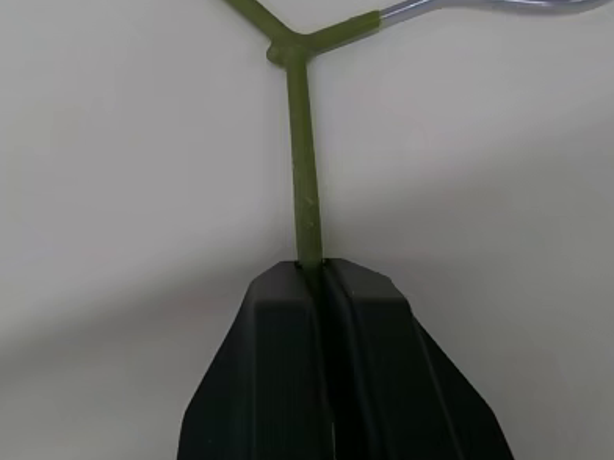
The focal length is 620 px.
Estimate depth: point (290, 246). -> around 10.6 cm
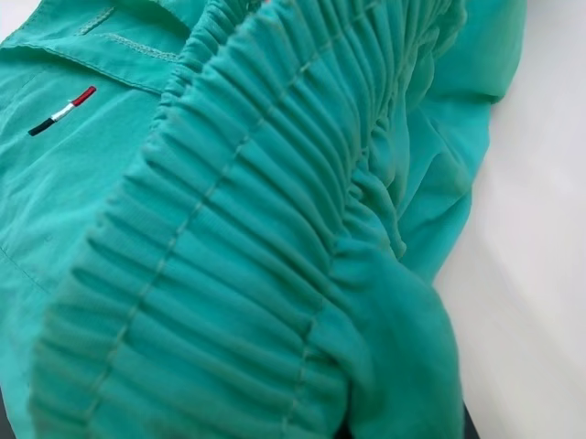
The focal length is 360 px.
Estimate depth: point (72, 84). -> around 16.4 cm
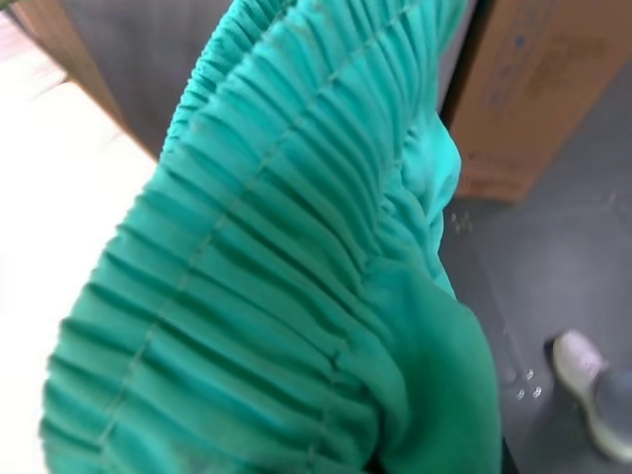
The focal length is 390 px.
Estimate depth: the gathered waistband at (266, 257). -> around 7.2 cm
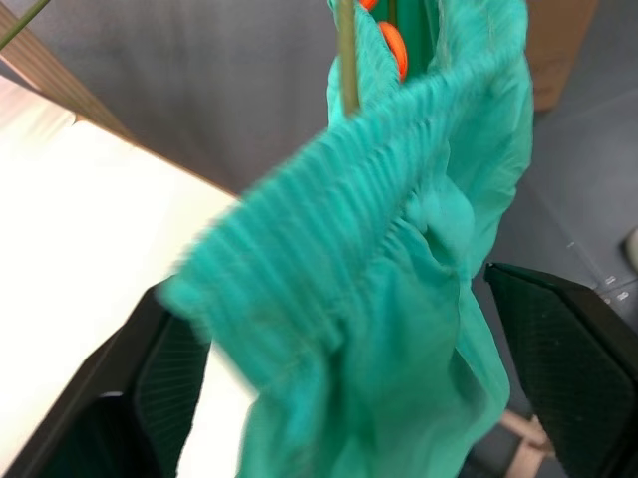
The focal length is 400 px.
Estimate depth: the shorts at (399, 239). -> around 8.8 cm
